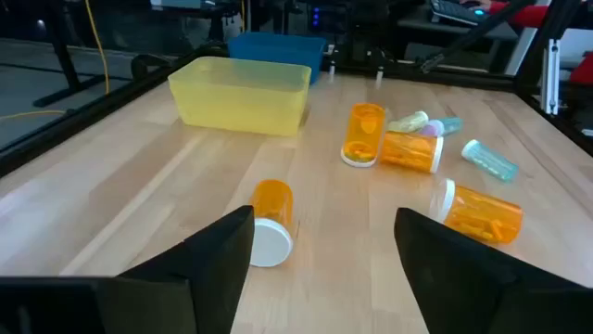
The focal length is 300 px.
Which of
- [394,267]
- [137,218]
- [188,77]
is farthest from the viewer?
[188,77]

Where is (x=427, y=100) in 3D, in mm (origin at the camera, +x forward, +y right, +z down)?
(614, 265, -141)

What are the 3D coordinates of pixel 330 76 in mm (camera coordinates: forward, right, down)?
(707, 74, -219)

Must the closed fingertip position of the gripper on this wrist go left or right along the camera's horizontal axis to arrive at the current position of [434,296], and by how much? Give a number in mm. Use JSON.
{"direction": "right", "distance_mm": 26}

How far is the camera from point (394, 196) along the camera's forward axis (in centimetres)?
34.6

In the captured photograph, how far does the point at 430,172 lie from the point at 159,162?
34.0cm

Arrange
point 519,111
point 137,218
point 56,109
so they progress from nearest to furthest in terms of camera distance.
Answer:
point 137,218, point 519,111, point 56,109

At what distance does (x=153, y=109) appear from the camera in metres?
0.494

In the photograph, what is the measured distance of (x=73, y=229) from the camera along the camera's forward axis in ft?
0.897

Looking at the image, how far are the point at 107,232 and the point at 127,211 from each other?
0.028m

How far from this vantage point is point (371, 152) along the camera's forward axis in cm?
38.6

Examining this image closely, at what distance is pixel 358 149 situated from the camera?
38.9 cm

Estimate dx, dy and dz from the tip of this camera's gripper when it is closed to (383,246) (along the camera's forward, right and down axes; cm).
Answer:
(17.1, 6.9, 5.3)

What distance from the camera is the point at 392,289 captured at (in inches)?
9.60

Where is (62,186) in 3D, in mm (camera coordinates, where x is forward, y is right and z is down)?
(322, -257, 18)

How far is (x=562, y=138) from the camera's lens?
503 mm

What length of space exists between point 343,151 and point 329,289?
202 mm

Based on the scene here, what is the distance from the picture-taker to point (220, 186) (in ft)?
1.116

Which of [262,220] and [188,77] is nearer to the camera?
[262,220]

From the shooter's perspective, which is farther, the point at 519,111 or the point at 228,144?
the point at 519,111

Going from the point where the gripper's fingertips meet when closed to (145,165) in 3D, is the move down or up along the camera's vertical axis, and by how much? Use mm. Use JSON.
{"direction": "up", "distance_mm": 24}

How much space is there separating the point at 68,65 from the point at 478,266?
3457 mm

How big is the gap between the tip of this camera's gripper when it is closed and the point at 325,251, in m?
0.172

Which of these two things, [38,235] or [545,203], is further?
[545,203]

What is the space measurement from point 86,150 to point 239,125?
199 millimetres

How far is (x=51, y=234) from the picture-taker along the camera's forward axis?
0.878 ft

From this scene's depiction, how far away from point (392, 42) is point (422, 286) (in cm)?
114.2
